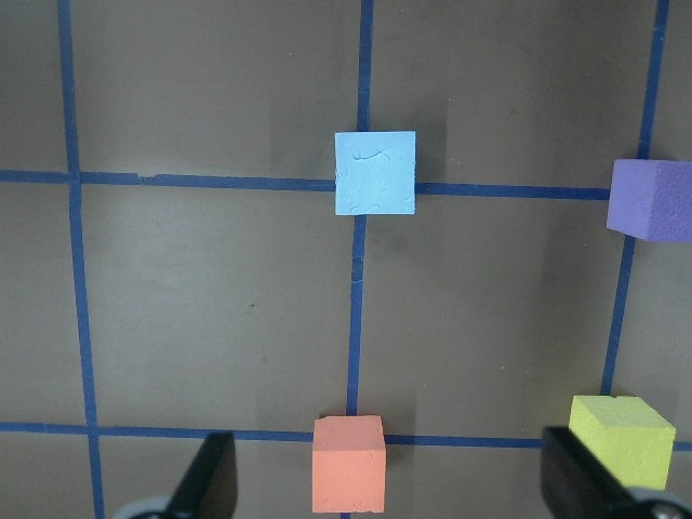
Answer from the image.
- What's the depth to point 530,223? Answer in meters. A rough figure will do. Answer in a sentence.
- The estimated depth of point 530,223 from the camera is 0.44 m.
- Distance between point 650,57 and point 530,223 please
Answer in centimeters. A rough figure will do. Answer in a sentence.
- The estimated distance from point 530,223 to point 650,57 is 16 cm.
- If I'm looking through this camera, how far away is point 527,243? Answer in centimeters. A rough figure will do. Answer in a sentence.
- The camera sees point 527,243 at a depth of 44 cm.
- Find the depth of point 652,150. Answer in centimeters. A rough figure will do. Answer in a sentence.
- In this image, the depth of point 652,150 is roughly 42 cm.
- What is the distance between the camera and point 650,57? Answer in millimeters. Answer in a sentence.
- The distance between the lens and point 650,57 is 409 mm.
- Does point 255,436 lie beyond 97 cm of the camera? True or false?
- False.
